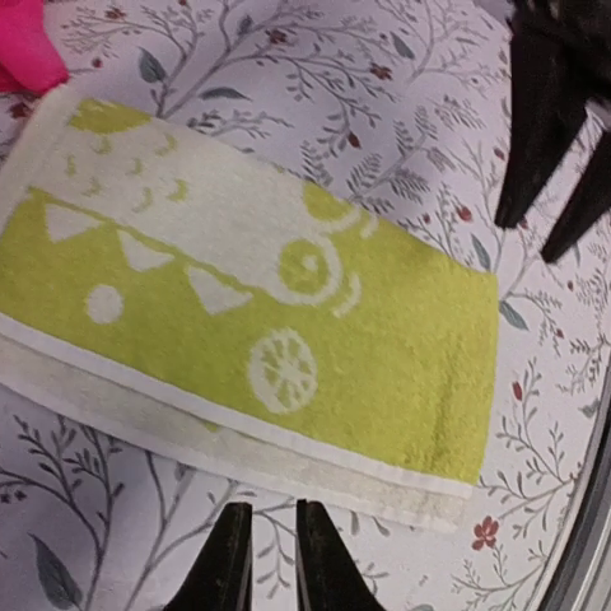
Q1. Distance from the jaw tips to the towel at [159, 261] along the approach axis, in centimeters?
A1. 9.1 centimeters

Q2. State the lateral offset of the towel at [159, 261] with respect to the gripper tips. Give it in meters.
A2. left by 0.045 meters

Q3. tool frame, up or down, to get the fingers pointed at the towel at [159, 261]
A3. up

